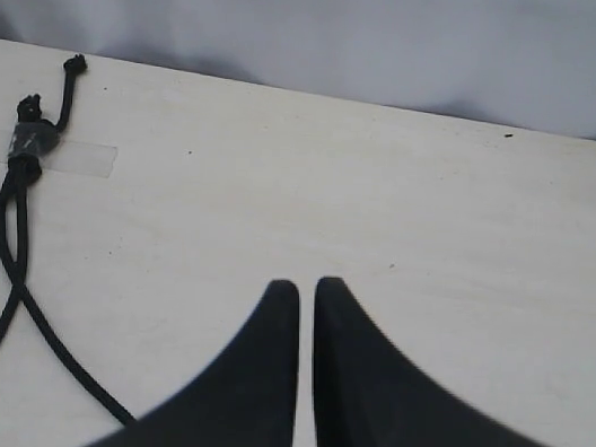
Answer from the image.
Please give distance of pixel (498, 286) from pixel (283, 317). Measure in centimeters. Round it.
~35 cm.

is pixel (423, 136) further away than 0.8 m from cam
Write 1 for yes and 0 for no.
0

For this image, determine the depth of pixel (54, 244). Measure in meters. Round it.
~0.39 m.

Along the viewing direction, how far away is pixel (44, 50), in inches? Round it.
~19 in.

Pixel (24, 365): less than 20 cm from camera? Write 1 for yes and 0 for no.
0

